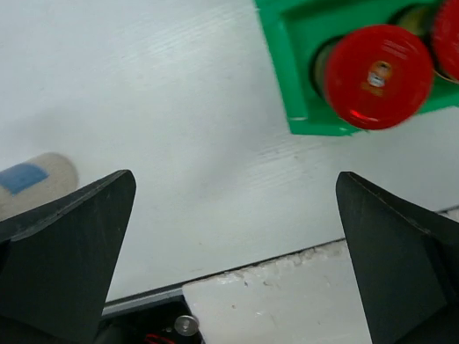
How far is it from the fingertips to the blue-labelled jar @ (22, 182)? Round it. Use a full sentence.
Distance from the claw tips to the blue-labelled jar @ (22, 182) is estimated at 0.27 metres.

